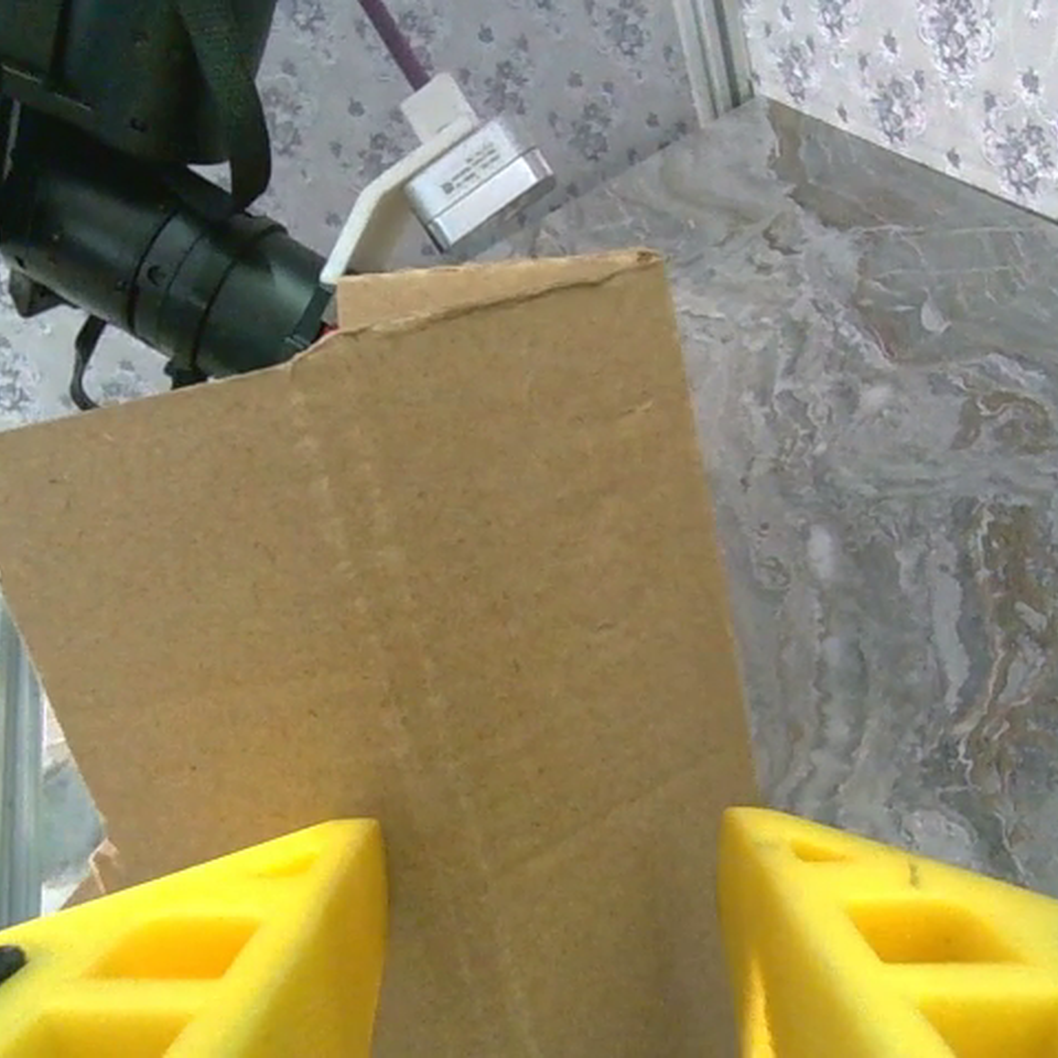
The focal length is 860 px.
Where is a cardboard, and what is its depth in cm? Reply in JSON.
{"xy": [395, 574], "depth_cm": 8.4}
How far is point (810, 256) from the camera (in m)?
0.580
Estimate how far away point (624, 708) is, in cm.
9.8
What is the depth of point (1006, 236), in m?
0.527
